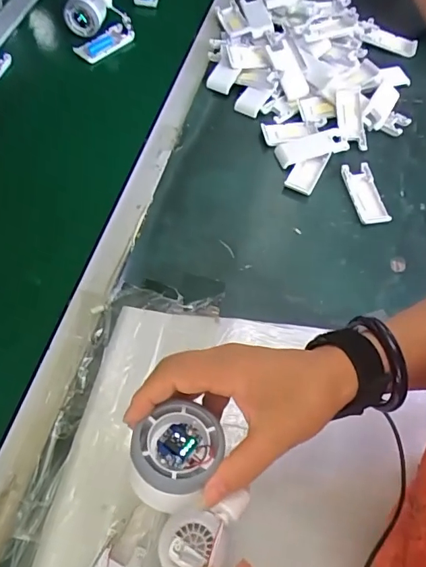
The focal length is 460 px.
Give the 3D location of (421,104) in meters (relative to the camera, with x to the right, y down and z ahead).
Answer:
(0.347, -0.299, 0.771)

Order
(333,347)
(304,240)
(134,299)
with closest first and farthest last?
(333,347), (134,299), (304,240)

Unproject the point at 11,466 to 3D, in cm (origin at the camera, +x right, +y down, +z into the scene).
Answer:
(-20.1, 18.2, 45.6)

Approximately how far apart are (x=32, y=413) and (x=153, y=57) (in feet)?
2.290

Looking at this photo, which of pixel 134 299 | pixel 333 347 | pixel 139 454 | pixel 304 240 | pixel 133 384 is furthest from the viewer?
pixel 304 240

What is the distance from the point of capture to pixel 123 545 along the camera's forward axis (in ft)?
1.362

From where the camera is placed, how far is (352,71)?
0.754 metres

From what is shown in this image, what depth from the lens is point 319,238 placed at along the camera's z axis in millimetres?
617

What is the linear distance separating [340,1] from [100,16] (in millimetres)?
439

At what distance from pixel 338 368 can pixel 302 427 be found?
4.6 cm

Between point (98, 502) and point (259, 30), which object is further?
point (259, 30)

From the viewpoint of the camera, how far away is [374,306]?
57.8 cm

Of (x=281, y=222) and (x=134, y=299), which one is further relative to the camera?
(x=281, y=222)

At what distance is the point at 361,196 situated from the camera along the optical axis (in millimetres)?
655

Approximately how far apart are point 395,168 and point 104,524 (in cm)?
59.3

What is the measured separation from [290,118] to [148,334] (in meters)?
0.417

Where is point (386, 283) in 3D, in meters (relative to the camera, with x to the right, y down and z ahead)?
(0.225, 0.000, 0.596)

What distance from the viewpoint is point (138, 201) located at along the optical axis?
62.6 cm

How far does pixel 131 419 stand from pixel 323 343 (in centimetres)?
14.3

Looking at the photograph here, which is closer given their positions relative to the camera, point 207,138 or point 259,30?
point 207,138

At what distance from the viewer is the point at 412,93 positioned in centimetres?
76.7

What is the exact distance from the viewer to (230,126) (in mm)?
712

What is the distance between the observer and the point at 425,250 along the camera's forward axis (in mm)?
615
